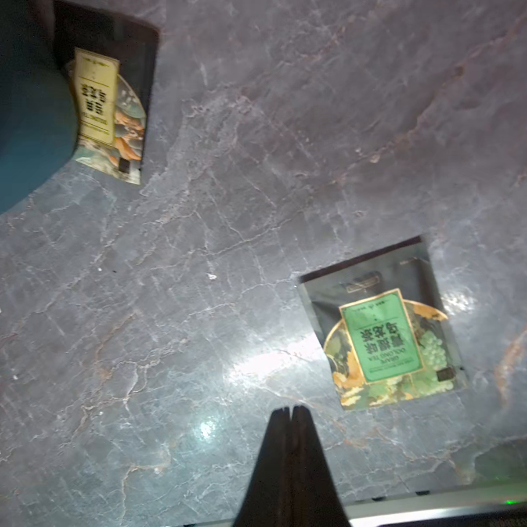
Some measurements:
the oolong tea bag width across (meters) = 0.08
